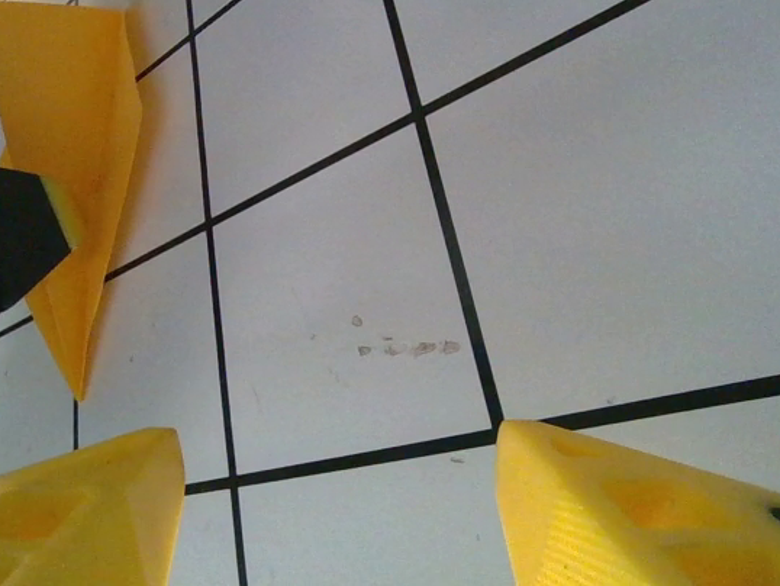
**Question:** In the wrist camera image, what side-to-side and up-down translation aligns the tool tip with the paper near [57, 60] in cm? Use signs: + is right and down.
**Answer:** [-14.0, -2.6]

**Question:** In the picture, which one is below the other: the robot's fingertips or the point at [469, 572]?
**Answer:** the point at [469, 572]

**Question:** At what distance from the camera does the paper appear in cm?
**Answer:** 29.4

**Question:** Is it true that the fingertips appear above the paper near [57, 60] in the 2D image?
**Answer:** no

